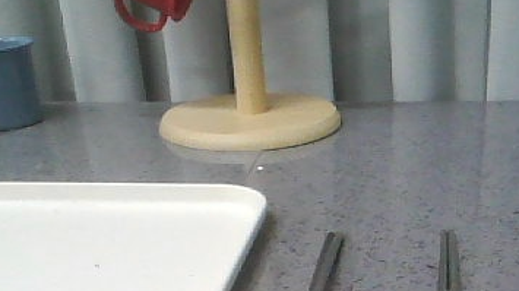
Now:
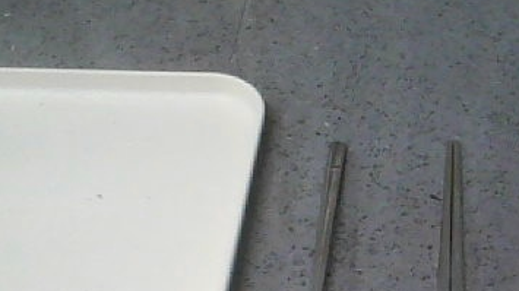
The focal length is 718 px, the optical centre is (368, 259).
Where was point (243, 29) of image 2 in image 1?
[252, 172]
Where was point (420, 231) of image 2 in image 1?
[417, 288]
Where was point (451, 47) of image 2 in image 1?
[443, 180]
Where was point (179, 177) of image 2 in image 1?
[178, 254]
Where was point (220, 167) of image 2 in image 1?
[219, 248]
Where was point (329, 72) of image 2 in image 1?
[330, 194]
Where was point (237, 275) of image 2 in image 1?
out of view
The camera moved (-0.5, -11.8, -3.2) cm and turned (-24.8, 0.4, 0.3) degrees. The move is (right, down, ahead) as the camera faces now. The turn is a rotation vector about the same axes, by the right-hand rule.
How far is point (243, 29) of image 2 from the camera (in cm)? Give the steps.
Match in image 1: (252, 172)
Lens distortion: small
Corrected for the turn = (252, 172) rotated by (24.8, -0.4, -0.3) degrees = (226, -184)
Shift in y = -184 - 29 = -213 px
Pixels from centre = -184 - 259 = -443 px
Depth = (focal length * move down - pixels from centre * move ahead) / shift = (718 * (-11.8) - (-443) * (-3.2)) / (-213) = (-8472.4 - 1417.6) / (-213) = -9890 / (-213) = 46.4 cm
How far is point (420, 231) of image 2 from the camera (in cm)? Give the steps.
Match in image 1: (417, 288)
Lens distortion: small
Corrected for the turn = (417, 288) rotated by (24.8, -0.4, -0.3) degrees = (415, -38)
Shift in y = -38 - 231 = -269 px
Pixels from centre = -38 - 259 = -297 px
Depth = (focal length * move down - pixels from centre * move ahead) / shift = (718 * (-11.8) - (-297) * (-3.2)) / (-269) = (-8472.4 - 950.4) / (-269) = -9422.8 / (-269) = 35.0 cm
